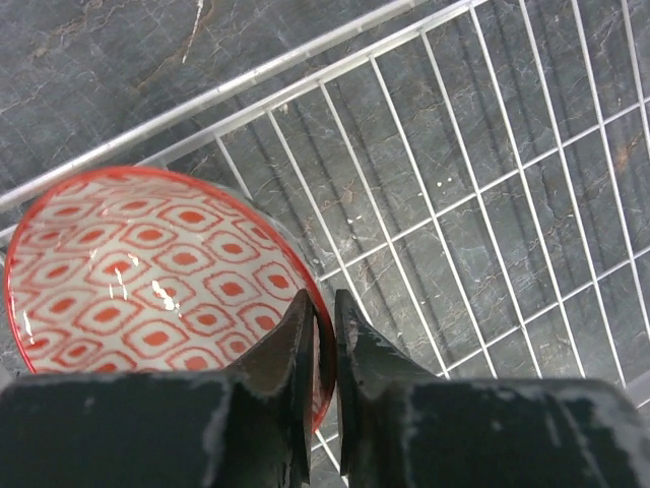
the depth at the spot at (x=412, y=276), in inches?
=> Roughly 10.1 inches
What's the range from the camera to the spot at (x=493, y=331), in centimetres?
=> Roughly 28.0 centimetres
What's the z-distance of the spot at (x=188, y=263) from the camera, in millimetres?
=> Roughly 164 millimetres
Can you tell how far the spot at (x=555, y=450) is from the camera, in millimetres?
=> Roughly 30 millimetres
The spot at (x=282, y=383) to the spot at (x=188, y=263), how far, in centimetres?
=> Roughly 11.3 centimetres
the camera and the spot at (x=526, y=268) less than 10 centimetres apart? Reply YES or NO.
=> NO
